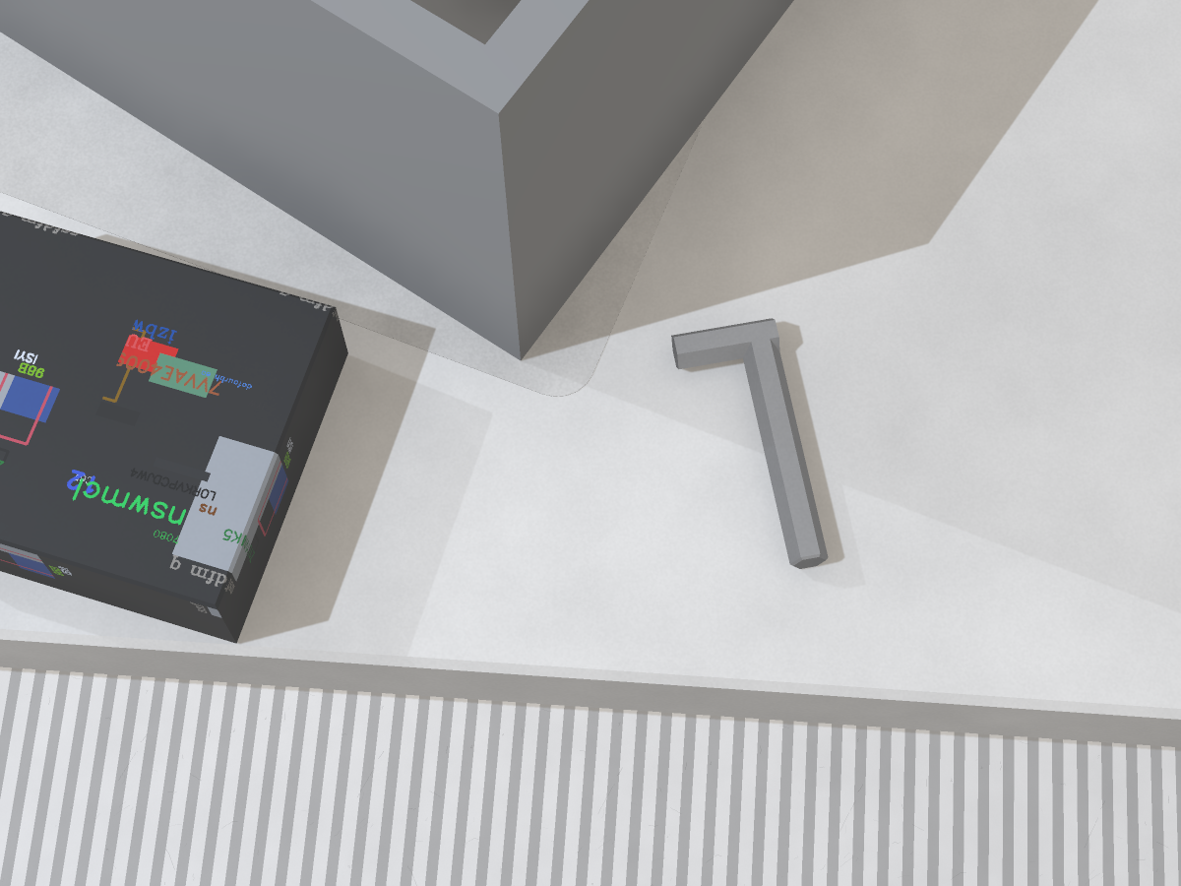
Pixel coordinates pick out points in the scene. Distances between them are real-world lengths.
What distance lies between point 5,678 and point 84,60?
3.295 ft

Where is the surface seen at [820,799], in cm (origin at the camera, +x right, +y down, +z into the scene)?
(15.2, 23.6, 144.6)

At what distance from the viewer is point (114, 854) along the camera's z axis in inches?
56.55

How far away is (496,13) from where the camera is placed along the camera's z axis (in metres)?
0.566

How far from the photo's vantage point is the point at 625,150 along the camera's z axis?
1.679 ft

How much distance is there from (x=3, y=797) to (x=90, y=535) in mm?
1024

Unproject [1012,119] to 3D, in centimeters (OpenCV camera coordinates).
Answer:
(10.8, -8.2, 55.8)

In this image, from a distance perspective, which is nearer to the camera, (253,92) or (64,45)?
(253,92)

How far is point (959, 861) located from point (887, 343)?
959 millimetres

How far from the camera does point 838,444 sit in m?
0.526

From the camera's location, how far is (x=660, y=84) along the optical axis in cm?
50.7

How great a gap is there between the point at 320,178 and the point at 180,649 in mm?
115

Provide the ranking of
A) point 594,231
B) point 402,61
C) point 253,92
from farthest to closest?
point 594,231
point 253,92
point 402,61

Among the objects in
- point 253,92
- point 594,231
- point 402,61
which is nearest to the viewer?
point 402,61

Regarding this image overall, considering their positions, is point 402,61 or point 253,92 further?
point 253,92

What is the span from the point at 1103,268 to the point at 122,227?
245mm

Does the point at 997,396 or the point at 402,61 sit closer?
the point at 402,61

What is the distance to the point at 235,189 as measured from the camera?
552mm

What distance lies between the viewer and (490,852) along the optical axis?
4.709ft

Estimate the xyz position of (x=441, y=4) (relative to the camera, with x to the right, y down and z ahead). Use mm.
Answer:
(-39, -114, 567)

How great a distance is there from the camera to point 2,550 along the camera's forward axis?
0.494 metres

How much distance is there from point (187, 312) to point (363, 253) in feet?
0.168

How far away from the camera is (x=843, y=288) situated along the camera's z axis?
1.774 ft
